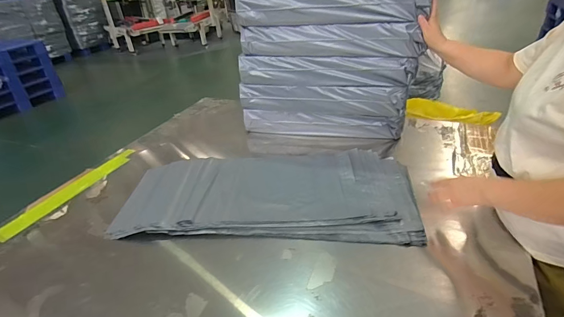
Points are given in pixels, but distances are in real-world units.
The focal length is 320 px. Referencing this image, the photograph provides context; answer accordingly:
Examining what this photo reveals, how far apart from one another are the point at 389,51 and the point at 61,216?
46.64 inches

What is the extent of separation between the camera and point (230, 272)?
2.474ft

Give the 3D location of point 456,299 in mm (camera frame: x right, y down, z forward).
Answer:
(360, 291, 653)

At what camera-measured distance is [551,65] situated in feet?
2.290

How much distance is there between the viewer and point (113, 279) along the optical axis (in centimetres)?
77.6

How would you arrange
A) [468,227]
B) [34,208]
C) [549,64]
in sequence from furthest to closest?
[34,208] > [468,227] > [549,64]

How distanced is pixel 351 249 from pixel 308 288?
15.3 cm

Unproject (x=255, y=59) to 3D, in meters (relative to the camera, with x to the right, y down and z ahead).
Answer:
(-0.100, -0.373, 1.201)

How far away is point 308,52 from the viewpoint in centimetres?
113.4

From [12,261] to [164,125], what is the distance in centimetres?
81.9

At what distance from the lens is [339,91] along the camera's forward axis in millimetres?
1175

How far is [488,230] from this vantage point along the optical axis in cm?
87.3

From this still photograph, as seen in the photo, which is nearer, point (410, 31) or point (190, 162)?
point (410, 31)

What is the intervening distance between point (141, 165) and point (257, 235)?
25.97 inches

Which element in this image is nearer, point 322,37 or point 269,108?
point 322,37

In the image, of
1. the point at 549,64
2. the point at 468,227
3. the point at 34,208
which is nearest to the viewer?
the point at 549,64

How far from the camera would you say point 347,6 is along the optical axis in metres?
1.010

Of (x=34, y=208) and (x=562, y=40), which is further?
(x=34, y=208)

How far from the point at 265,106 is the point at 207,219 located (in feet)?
1.902

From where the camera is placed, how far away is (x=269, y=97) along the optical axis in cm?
128.1

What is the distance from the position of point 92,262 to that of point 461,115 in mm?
1468

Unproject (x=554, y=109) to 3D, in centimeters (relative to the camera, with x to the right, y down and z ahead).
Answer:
(51.5, -9.3, 60.1)

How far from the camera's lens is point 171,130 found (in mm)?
1490
